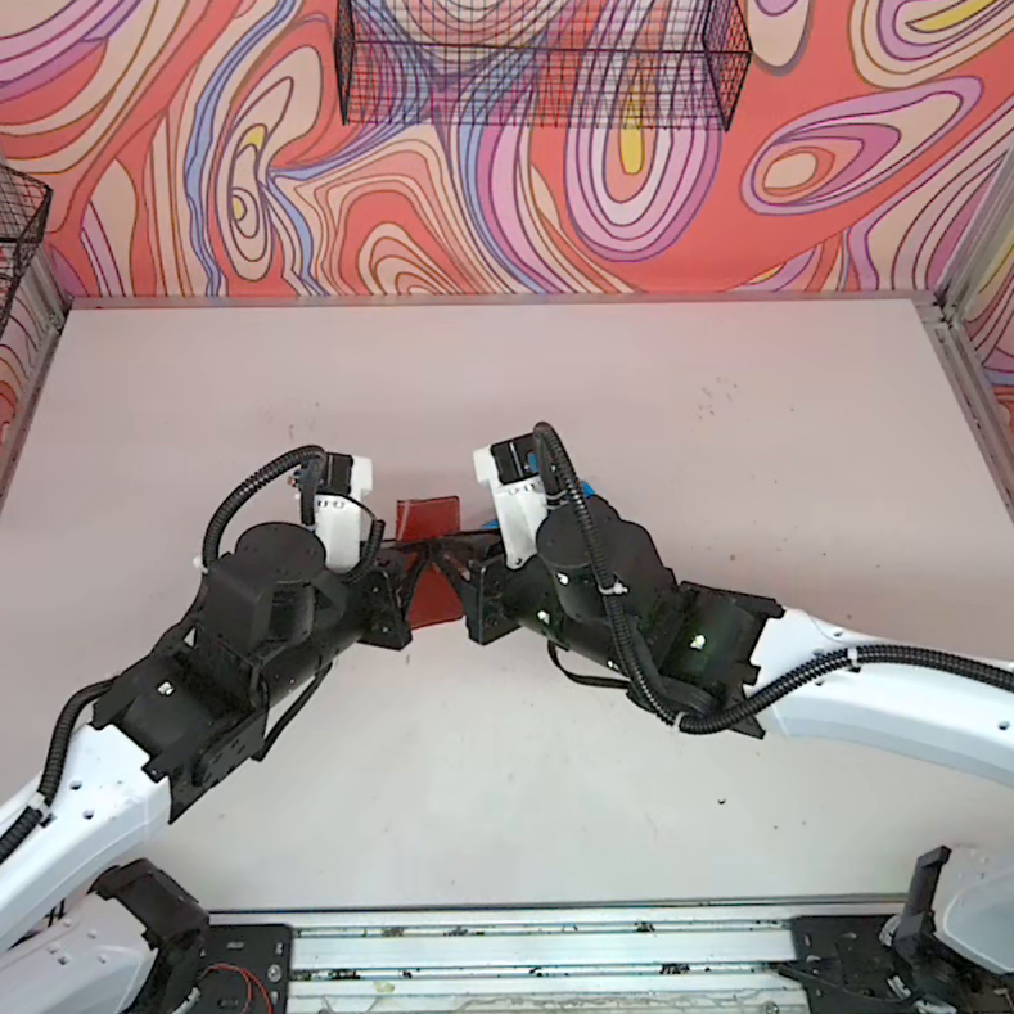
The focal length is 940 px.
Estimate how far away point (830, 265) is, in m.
1.26
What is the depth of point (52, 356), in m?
1.21
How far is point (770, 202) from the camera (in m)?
1.19
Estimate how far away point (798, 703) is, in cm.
54.0
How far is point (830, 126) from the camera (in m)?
1.09
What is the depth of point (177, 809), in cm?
55.3
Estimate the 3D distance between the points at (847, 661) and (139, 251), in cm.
99.9
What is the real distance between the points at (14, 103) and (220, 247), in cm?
28.3
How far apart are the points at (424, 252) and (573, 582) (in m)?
0.73
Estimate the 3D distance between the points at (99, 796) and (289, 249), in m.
0.82
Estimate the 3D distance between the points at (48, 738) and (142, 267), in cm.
83.4
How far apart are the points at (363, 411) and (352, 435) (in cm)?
4.8
